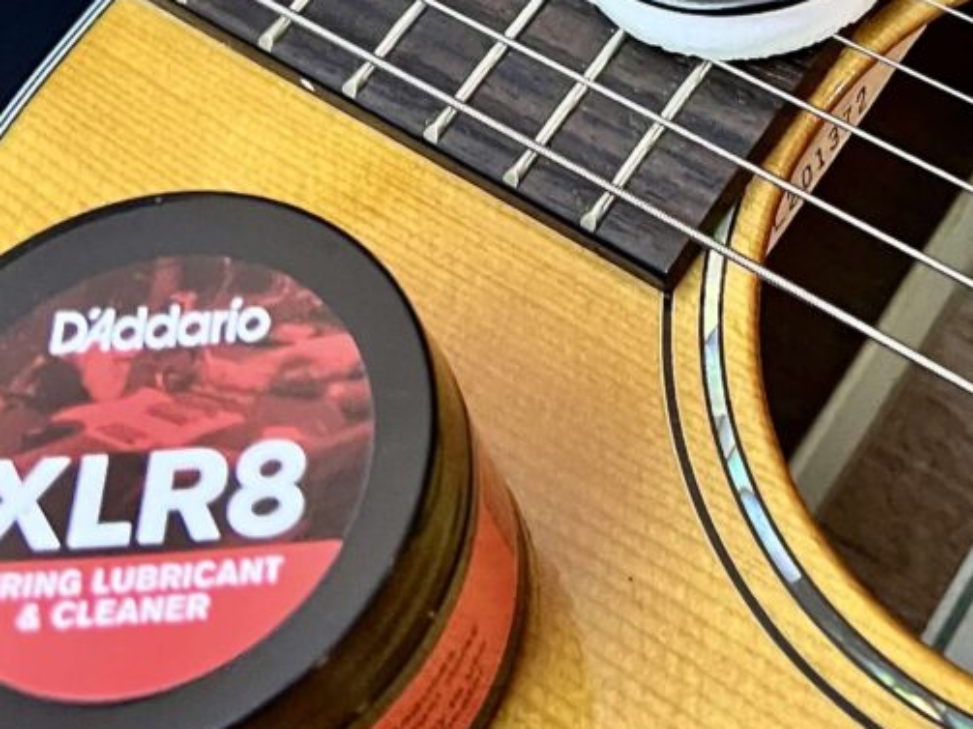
Question: Whats the length of the d'addario logo
[cm]
Answer: 1.9 centimeters

Question: i need the depth for the d'addario logo
[cm]
Answer: 21.8 centimeters

